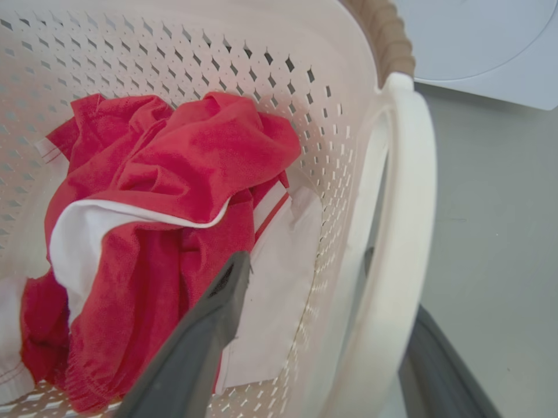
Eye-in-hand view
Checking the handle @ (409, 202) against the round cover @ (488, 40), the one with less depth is the handle.
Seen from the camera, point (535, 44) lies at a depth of 19.2 cm.
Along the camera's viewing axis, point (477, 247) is 22.1 cm out.
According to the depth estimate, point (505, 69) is 21.6 cm from the camera.
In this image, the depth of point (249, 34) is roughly 15.2 cm.
